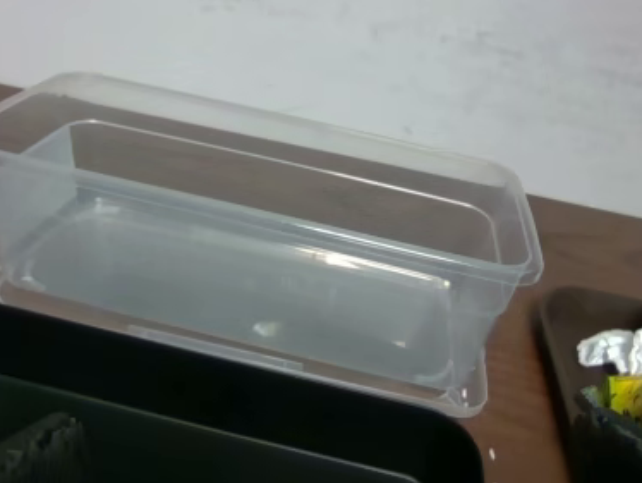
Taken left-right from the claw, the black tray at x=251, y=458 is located 3.7 centimeters to the left.
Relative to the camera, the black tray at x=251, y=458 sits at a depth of 27.7 centimeters.
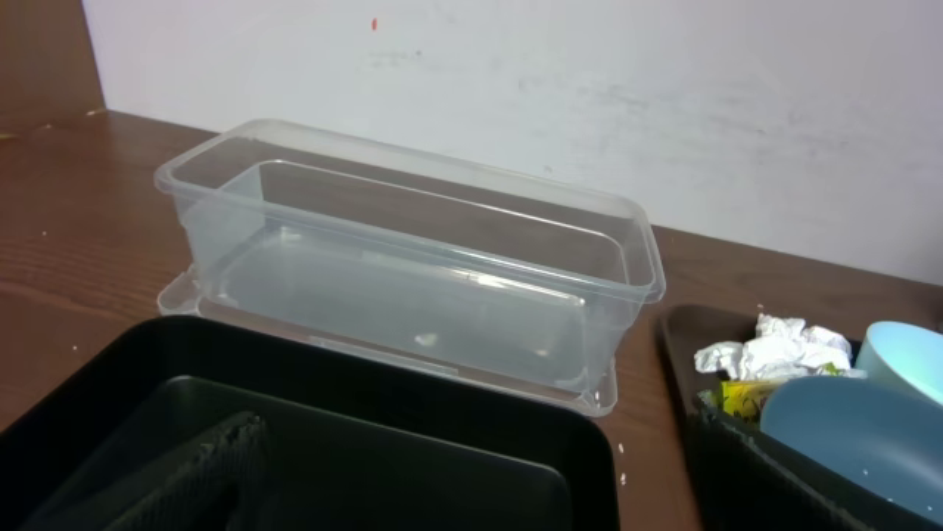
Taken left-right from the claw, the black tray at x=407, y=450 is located 3.8 centimeters to the left.
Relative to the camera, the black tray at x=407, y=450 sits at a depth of 27.6 centimeters.
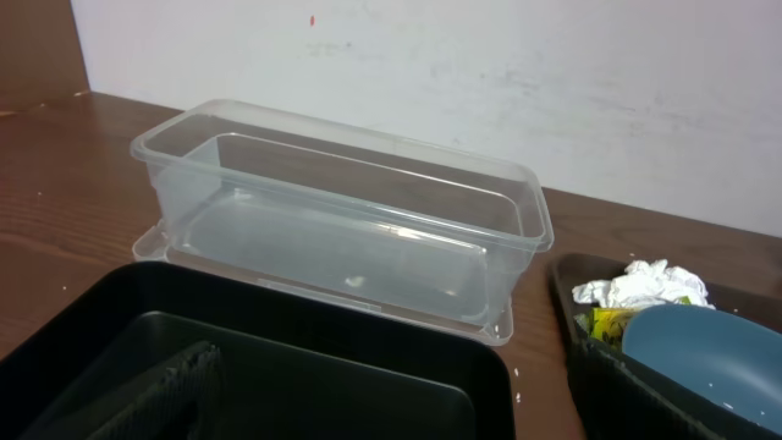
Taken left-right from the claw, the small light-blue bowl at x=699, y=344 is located 25.1 centimeters to the right.
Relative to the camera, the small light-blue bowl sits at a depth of 32.1 centimeters.
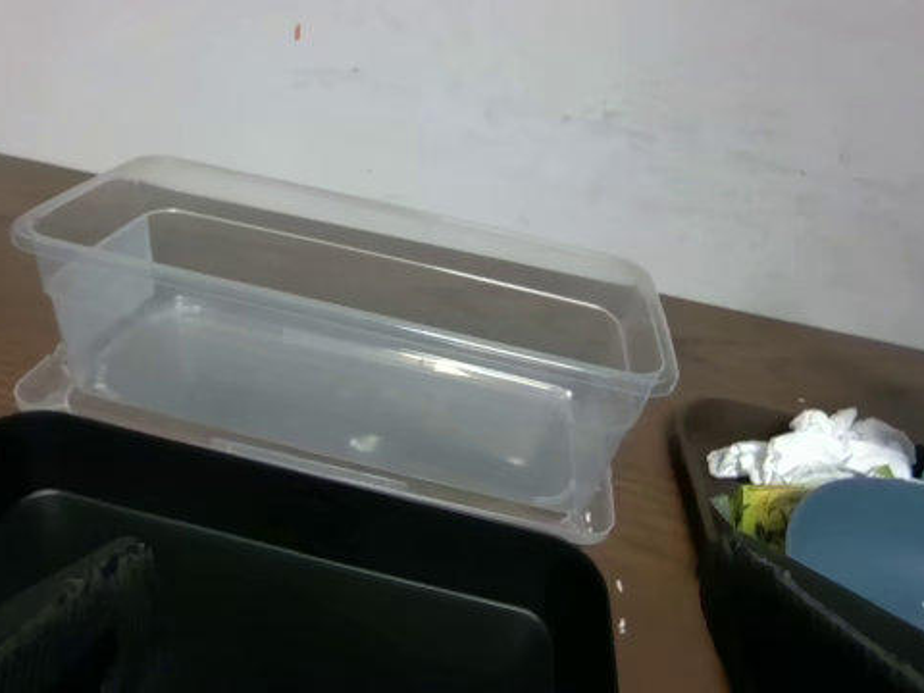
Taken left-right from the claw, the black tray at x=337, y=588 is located 3.8 centimeters to the left.
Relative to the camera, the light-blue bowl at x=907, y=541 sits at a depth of 32.1 centimeters.
